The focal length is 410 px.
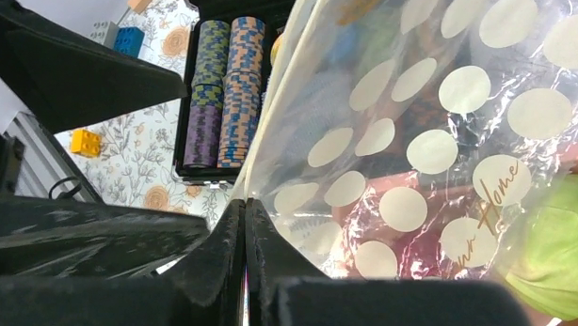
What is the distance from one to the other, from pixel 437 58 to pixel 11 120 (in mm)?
693

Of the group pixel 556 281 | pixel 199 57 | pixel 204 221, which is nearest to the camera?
pixel 204 221

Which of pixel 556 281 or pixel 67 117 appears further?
pixel 556 281

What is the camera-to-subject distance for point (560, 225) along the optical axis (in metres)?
0.25

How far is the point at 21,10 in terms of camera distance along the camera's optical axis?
0.539ft

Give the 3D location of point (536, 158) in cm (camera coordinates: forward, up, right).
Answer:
(24.3, 0.3, 13.9)

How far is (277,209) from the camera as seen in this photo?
0.18m

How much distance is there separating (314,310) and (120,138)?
1.819ft

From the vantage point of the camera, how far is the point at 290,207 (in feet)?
0.61

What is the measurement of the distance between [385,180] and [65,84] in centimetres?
16.9

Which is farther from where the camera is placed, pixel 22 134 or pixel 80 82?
pixel 22 134

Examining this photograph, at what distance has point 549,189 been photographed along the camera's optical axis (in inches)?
9.86

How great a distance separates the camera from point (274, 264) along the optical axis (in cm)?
8.6

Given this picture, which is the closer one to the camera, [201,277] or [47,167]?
[201,277]

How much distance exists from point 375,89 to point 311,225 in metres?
0.07

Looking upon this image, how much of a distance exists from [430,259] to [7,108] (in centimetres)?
67.6

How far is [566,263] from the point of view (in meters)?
0.24

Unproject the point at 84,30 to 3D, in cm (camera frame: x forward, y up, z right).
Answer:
(64.6, 22.2, -34.3)

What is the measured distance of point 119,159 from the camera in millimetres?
525

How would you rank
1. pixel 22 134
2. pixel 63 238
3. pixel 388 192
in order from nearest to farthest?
pixel 63 238 → pixel 388 192 → pixel 22 134

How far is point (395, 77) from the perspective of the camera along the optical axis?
194 mm

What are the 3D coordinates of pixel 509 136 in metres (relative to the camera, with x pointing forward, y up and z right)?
(0.237, 0.015, 0.121)

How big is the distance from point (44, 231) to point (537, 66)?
0.774ft
